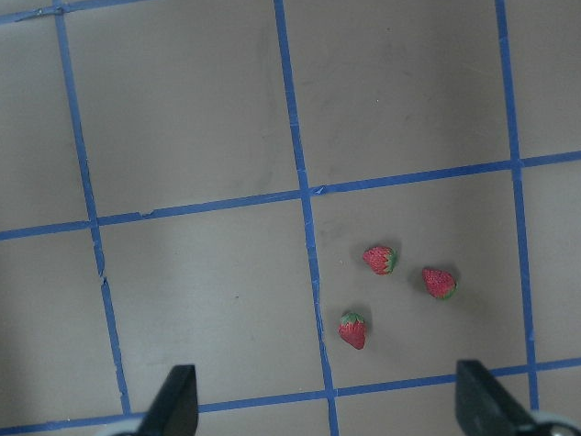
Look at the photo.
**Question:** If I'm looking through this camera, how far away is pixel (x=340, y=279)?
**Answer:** 48.8 cm.

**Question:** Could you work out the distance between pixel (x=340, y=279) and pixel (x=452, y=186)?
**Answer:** 16.3 cm.

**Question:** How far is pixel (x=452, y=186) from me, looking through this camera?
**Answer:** 47.5 cm.

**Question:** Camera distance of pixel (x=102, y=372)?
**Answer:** 50.4 cm.

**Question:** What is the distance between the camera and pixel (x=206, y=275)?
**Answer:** 49.1 cm.

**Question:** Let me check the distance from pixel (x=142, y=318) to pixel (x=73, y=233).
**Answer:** 12.5 cm.

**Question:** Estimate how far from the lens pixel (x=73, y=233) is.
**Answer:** 48.9 cm.

